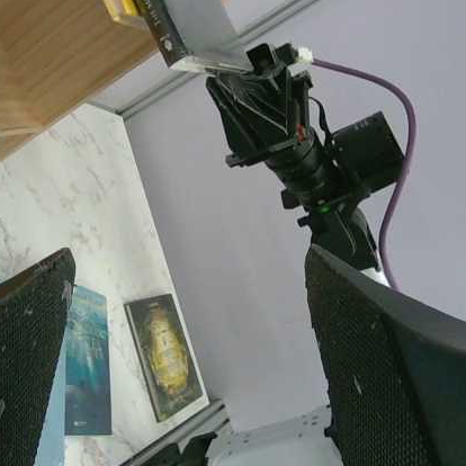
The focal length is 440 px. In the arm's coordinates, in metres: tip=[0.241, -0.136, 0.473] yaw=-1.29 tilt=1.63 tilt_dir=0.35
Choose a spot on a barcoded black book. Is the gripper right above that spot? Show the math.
Barcoded black book: pixel (187, 18)
Where the gripper would land: left of the picture
Gap right in the picture ≈ 0.005 m
Gap up in the picture ≈ 0.204 m
Picture right, in the arm's axes = (cos(yaw), sin(yaw)) = (cos(-1.29), sin(-1.29)) = (0.277, -0.961)
Picture up, in the arm's axes = (-sin(yaw), cos(yaw)) = (0.961, 0.277)
Move = gap right × picture right + gap up × picture up = 0.005 × (0.277, -0.961) + 0.204 × (0.961, 0.277) = (0.197, 0.052) m
Goal = tip + move = (0.241, -0.136) + (0.197, 0.052) = (0.438, -0.084) m
Distance to move = √(0.197² + 0.052²) = 0.204 m
Lined up (within 0.02 m)? 0.204 ≥ 0.02, so no
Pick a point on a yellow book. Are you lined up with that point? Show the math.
Yellow book: pixel (124, 7)
Where the gripper would land: left of the picture
Gap right in the picture ≈ -0.032 m (measured parallel to the ground, though from here the point appears right of the landing spot)
Gap up in the picture ≈ 0.183 m
Picture right, in the arm's axes = (cos(yaw), sin(yaw)) = (cos(-1.29), sin(-1.29)) = (0.277, -0.961)
Picture up, in the arm's axes = (-sin(yaw), cos(yaw)) = (0.961, 0.277)
Move = gap right × picture right + gap up × picture up = -0.032 × (0.277, -0.961) + 0.183 × (0.961, 0.277) = (0.167, 0.081) m
Goal = tip + move = (0.241, -0.136) + (0.167, 0.081) = (0.408, -0.055) m
Distance to move = √(0.167² + 0.081²) = 0.186 m
Lined up (within 0.02 m)? 0.186 ≥ 0.02, so no
